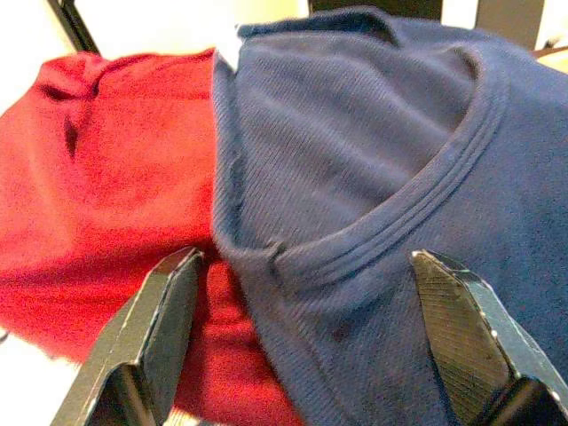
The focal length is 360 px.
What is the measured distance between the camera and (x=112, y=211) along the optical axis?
0.366ft

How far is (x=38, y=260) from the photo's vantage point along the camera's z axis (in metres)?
0.106

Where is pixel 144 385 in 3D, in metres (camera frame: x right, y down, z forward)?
(-0.026, 0.032, 0.067)

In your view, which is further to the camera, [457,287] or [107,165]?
[107,165]

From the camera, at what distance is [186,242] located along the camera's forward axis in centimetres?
10.6

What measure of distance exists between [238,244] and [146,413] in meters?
0.045

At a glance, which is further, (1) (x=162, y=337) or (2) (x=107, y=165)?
(2) (x=107, y=165)

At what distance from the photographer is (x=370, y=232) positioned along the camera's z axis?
10.0 centimetres

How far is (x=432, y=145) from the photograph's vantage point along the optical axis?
0.417 feet

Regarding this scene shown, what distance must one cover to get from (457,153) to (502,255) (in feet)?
0.115

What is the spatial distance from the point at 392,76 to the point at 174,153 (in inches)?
3.73

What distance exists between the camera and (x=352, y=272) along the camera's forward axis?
9.6 centimetres

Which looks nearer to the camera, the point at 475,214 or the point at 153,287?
the point at 153,287

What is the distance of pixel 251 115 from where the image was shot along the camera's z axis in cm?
13.0

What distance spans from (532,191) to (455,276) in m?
0.058

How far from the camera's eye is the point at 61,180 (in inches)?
4.80

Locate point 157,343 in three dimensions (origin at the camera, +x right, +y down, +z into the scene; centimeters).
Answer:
(-2.5, 2.6, 7.1)

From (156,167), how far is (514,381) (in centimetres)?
11.5

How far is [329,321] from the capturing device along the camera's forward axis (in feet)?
0.301

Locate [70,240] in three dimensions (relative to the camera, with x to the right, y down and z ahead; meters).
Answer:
(-0.063, 0.008, 0.106)
